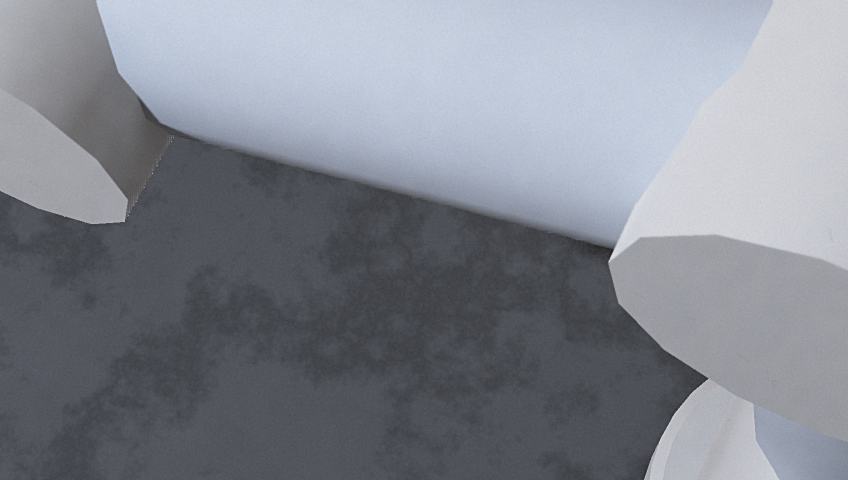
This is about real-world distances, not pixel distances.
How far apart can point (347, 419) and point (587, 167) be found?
30.0cm

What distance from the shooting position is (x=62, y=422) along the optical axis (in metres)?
0.615

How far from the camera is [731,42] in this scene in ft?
1.040

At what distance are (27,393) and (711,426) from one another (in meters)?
0.242

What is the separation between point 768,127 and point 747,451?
195mm

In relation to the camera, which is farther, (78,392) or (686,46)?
(78,392)

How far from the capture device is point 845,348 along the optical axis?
31.1cm

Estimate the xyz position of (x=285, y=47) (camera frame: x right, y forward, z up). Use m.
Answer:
(-0.028, 0.351, 0.039)

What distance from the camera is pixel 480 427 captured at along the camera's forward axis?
61.3 cm

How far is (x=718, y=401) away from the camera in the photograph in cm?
58.0

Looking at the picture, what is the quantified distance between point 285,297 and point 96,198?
234mm

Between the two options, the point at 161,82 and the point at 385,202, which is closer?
the point at 161,82

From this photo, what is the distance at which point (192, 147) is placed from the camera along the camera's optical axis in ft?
2.141

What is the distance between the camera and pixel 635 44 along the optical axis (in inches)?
12.68

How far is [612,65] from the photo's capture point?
0.324 metres

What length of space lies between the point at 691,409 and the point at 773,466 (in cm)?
11.8

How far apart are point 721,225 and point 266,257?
361mm

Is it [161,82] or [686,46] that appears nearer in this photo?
[686,46]

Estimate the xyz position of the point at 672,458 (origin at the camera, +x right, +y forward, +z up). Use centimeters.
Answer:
(8.3, 57.3, -7.3)

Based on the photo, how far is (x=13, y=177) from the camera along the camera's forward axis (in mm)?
417

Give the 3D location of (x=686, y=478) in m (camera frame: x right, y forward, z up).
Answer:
(0.087, 0.570, -0.079)

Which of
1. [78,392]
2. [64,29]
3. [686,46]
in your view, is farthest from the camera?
[78,392]

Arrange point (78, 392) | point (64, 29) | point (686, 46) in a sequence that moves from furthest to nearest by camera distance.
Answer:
point (78, 392) → point (64, 29) → point (686, 46)
